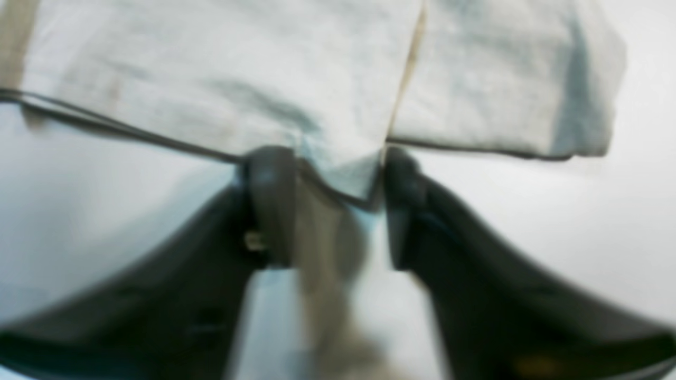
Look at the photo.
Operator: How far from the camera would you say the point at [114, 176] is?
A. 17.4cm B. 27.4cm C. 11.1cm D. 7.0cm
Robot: C. 11.1cm
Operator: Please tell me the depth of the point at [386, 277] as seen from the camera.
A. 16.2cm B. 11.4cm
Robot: B. 11.4cm
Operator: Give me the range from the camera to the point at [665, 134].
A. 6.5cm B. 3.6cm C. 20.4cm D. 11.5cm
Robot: D. 11.5cm
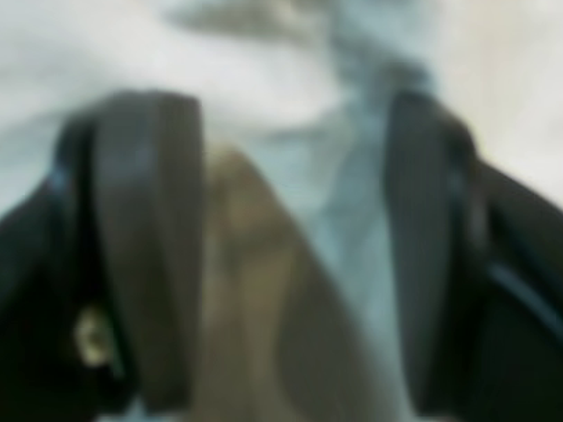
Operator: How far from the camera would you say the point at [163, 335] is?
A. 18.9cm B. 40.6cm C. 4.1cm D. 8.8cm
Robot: D. 8.8cm
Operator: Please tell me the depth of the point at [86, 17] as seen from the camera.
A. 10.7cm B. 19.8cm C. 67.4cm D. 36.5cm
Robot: A. 10.7cm
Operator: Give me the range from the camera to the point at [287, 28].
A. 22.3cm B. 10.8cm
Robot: B. 10.8cm
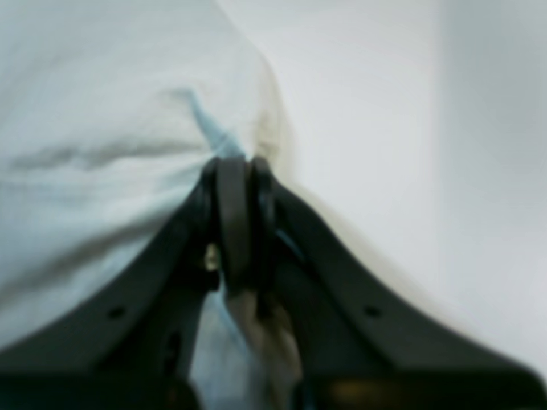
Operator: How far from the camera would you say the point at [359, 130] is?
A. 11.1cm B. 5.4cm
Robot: A. 11.1cm
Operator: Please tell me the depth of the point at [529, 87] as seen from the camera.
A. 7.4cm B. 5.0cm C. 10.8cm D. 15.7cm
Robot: C. 10.8cm
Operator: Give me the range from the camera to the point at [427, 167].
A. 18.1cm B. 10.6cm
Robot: B. 10.6cm
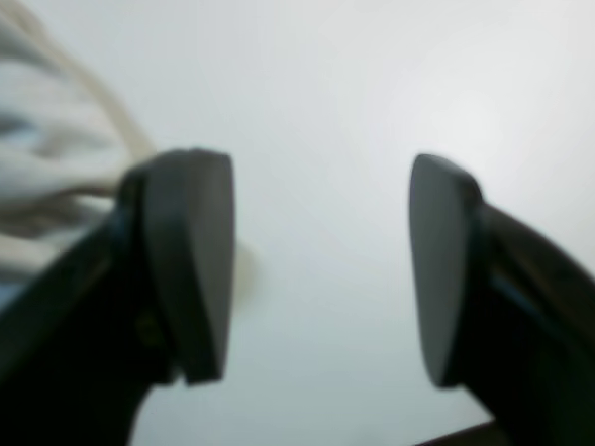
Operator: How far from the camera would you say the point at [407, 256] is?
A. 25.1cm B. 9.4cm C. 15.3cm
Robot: A. 25.1cm
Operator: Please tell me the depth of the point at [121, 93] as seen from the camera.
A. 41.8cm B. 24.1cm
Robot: B. 24.1cm
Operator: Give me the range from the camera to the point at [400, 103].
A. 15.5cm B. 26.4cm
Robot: B. 26.4cm
